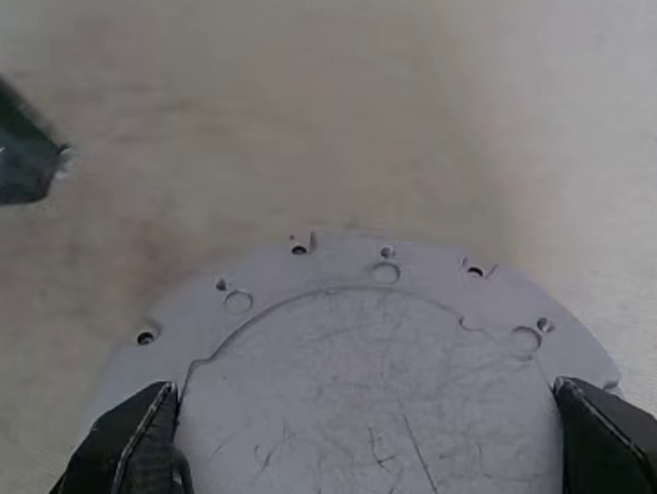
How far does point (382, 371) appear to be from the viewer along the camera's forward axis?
105 mm

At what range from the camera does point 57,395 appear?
0.448 ft

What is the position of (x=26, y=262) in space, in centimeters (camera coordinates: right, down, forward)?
(-6.7, 0.3, 15.6)

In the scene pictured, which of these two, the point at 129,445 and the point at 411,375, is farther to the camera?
the point at 411,375

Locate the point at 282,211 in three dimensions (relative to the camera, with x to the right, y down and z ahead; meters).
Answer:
(-0.012, -0.008, 0.174)

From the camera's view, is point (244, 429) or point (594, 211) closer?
point (244, 429)

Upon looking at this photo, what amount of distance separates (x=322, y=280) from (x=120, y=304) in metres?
0.057

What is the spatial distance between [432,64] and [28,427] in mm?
149

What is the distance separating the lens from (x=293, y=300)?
11.3cm

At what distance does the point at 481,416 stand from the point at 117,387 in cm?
5.3

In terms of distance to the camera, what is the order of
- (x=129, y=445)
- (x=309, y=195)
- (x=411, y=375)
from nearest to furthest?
(x=129, y=445), (x=411, y=375), (x=309, y=195)

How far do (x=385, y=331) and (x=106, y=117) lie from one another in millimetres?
116

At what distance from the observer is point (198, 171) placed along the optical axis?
0.591 feet

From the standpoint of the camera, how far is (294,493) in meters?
0.092

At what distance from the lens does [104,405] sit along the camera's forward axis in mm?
103

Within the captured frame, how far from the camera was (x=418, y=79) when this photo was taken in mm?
210

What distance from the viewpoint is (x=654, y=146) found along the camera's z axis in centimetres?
20.1

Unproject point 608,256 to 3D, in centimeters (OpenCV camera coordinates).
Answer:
(6.5, 0.2, 17.3)

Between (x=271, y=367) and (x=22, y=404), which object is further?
(x=22, y=404)

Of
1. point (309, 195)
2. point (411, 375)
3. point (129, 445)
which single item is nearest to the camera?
point (129, 445)

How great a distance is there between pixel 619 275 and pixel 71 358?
12.3 centimetres

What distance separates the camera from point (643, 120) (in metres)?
0.208

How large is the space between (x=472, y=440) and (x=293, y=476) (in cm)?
2.5
